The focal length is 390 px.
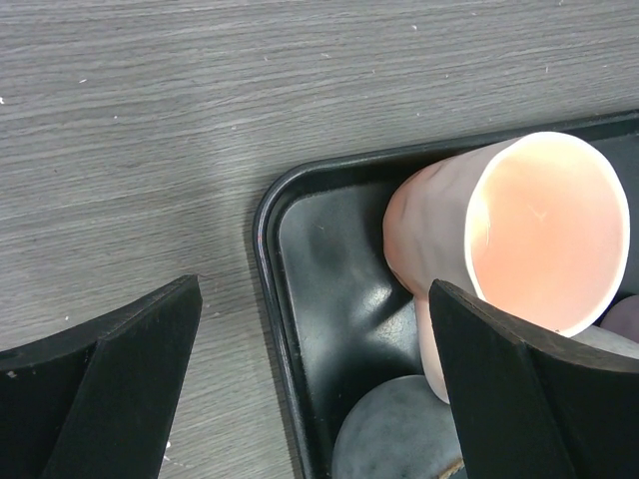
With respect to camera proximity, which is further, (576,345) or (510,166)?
(510,166)

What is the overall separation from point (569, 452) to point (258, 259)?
148 millimetres

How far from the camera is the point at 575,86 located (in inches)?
10.79

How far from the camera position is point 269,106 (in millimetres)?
216

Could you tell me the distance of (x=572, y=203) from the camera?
7.35 inches

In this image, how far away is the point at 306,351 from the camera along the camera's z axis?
22.5 cm

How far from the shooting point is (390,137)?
9.30 inches

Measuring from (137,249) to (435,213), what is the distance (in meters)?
0.15

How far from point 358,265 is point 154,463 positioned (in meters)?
0.15

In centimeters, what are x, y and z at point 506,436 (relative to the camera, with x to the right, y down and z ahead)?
(4.3, 4.5, 8.9)

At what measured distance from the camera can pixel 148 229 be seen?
0.659 ft

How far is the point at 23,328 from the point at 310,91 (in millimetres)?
191

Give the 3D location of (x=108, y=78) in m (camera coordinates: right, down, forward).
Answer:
(-0.105, -0.081, 0.193)

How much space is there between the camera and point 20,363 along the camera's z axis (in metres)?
0.07

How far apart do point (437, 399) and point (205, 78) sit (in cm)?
19.9

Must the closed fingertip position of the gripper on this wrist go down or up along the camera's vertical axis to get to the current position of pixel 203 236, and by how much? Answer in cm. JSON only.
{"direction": "up", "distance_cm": 2.0}

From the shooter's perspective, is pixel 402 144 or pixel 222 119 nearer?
pixel 222 119

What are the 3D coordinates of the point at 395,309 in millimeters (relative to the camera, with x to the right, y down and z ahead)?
(47, 42, 240)

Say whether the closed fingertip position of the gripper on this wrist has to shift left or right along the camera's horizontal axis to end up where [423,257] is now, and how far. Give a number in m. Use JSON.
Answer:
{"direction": "right", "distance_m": 0.051}

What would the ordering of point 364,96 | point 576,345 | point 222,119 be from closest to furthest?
point 576,345
point 222,119
point 364,96

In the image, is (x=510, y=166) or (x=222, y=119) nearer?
(x=510, y=166)

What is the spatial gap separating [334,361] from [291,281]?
0.06 meters

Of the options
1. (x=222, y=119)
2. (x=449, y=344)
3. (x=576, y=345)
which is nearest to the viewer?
(x=576, y=345)

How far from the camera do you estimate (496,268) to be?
0.762ft

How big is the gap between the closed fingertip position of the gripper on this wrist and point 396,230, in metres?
0.07

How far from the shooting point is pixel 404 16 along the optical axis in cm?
23.6

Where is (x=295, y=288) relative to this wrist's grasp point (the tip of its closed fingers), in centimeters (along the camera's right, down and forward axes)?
(-1.2, 1.0, 7.2)
